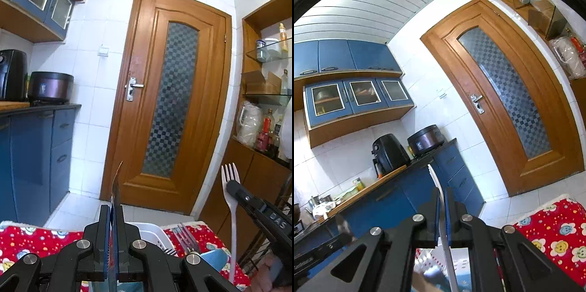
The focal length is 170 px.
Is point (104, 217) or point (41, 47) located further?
point (41, 47)

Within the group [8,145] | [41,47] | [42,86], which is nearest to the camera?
[8,145]

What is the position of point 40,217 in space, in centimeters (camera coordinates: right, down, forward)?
(-63.8, 43.3, 83.9)

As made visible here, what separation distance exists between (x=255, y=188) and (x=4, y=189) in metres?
1.24

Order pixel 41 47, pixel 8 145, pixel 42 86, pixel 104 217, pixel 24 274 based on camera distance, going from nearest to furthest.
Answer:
pixel 24 274, pixel 104 217, pixel 8 145, pixel 42 86, pixel 41 47

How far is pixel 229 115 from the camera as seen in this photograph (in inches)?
51.31

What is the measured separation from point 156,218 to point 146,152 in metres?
0.57

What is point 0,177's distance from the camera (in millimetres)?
454

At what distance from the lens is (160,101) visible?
1269mm

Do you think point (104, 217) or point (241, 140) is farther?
point (241, 140)

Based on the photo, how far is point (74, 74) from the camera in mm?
1180

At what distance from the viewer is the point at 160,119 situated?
130.2cm

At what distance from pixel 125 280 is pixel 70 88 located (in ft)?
3.85

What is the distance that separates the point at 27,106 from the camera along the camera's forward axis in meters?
0.57

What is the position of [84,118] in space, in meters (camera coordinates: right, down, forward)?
(-0.474, -0.224, 1.269)

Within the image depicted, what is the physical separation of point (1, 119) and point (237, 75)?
1574 millimetres

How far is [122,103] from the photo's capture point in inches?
48.89

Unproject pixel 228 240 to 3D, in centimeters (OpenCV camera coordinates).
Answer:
(56.9, 58.0, 89.8)

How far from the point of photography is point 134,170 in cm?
137.0

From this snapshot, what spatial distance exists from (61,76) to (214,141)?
48.95 inches

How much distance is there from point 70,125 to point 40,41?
808 millimetres

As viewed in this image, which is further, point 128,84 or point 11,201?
point 128,84

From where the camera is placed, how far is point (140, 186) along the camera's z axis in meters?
1.41
